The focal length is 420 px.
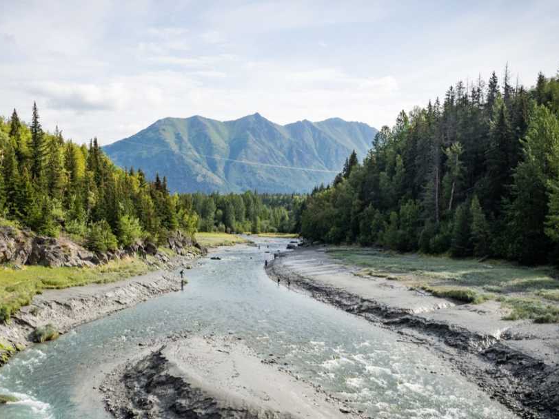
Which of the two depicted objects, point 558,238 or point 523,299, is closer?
point 523,299

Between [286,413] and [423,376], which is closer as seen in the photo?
[286,413]

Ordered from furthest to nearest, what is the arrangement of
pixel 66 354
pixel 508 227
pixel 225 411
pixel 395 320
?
pixel 508 227
pixel 395 320
pixel 66 354
pixel 225 411

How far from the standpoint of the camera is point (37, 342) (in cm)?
3248

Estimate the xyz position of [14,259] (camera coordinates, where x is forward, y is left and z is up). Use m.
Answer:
(52.75, 35.80, -6.76)

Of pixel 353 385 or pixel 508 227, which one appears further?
pixel 508 227

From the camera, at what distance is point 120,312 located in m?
43.8

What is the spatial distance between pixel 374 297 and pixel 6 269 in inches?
1761

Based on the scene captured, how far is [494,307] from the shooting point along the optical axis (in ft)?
133

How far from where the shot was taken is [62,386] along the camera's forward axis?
24074mm

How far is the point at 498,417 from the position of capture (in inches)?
885

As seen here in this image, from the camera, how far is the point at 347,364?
1138 inches

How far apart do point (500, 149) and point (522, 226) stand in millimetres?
22669

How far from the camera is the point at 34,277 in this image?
47.6m

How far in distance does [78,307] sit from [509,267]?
58.9 metres

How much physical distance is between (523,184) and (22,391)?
228ft

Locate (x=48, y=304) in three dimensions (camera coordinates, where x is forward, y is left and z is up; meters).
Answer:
(39.12, 22.86, -9.40)

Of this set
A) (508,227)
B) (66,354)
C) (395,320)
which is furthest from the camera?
(508,227)

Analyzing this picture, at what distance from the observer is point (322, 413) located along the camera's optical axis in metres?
20.9

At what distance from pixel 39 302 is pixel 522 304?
44.5 meters

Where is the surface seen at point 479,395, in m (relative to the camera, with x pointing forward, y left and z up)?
(24.92, -10.84, -10.29)

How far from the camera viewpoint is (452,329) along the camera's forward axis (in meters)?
35.4

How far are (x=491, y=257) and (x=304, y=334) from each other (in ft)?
165
